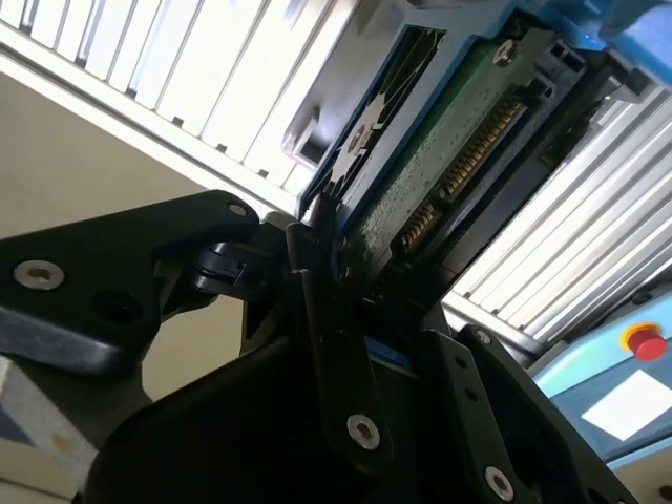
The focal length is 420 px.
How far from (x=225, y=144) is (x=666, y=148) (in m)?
0.37

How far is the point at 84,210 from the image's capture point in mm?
386

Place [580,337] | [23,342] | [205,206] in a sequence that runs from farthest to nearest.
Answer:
[580,337]
[205,206]
[23,342]

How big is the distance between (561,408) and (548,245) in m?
0.19

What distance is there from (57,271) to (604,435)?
0.58m

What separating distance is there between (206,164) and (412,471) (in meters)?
0.33

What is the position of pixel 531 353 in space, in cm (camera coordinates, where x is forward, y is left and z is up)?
(46.2, -22.1, -11.6)

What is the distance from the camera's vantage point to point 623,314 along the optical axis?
1.311 ft

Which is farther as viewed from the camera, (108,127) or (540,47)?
(108,127)

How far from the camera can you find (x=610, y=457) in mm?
494

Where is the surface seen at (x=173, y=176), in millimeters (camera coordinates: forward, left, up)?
(367, 142, 65)

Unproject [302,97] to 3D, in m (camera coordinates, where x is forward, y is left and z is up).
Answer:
(0.331, 0.025, 0.122)

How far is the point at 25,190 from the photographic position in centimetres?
37.7

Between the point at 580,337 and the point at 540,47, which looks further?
the point at 580,337

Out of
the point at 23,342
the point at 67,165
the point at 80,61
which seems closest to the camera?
the point at 23,342

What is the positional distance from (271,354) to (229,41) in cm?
29.8

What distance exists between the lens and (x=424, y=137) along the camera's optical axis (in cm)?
11.4

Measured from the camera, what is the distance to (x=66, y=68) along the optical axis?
325 mm

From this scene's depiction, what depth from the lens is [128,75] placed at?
0.33 m

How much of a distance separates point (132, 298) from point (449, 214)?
7.1 cm

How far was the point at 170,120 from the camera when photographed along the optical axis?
0.34m

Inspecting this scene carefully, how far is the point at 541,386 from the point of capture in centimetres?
42.9
